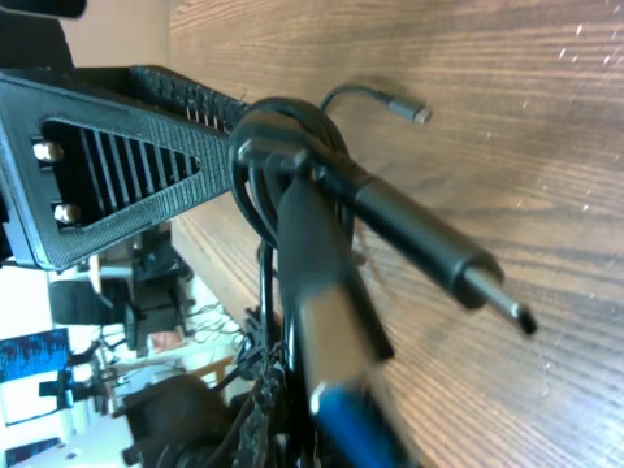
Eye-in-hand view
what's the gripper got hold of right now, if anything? It's holding a coiled black cable bundle with connectors on its ends.
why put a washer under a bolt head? It spreads the clamping load over a larger area and protects the surface underneath.
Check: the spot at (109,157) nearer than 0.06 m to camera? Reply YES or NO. NO
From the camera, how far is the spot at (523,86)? Looks like 0.212 m.
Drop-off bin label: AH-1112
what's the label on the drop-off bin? The drop-off bin label is AH-1112.
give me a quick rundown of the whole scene A black ribbed gripper finger is up against a bundle of black cable, with connector ends sticking out toward the camera over a wood-grain surface. A smaller connector end rests on the surface behind it. The background at lower left looks like a cluttered room with chairs, screens and loose cables.
